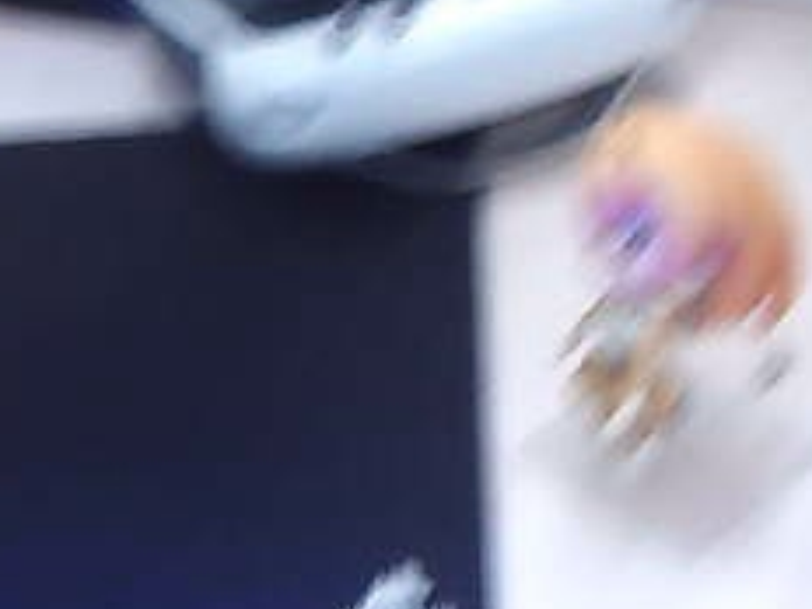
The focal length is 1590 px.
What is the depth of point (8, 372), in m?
0.459
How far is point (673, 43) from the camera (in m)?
0.550
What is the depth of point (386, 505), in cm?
41.1
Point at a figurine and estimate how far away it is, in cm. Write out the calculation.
Location: (694, 229)
Opposite edges: (670, 425), (703, 119)
Apparent size = √((703 − 670)² + (425 − 119)²) = 308 px
Actual size ≈ 7.6 cm
Distance = focal length × actual size ÷ apparent size = 1590 × 7.6 ÷ 308 = 39.2 cm
